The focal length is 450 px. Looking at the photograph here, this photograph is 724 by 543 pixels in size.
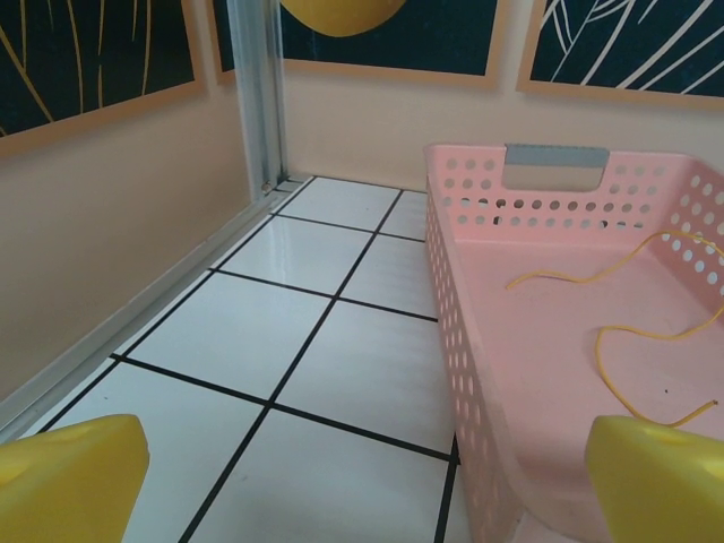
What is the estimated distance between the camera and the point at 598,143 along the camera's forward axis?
0.43 metres

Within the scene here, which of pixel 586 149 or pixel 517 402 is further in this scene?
pixel 586 149

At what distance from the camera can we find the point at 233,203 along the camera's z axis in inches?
19.44

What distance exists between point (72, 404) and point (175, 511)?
9.3 cm

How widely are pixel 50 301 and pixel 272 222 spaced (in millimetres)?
183

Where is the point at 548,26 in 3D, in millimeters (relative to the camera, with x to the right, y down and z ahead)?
(167, -220, 394)

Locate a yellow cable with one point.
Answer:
[566, 277]

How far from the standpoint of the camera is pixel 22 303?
281 millimetres

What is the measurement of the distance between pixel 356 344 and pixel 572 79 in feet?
1.06

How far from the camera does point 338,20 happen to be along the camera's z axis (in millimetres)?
448

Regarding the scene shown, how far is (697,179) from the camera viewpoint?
1.067 feet

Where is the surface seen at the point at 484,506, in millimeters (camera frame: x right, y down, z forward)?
(45, 84, 160)

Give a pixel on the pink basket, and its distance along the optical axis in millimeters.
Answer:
(453, 283), 207 millimeters

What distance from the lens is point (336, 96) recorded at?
48.9 cm

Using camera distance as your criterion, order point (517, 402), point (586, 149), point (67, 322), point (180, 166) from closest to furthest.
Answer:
point (517, 402)
point (67, 322)
point (586, 149)
point (180, 166)

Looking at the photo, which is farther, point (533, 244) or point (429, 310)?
point (533, 244)

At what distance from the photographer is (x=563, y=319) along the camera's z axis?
298mm

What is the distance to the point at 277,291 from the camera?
324 mm

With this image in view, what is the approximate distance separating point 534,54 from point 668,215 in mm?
186
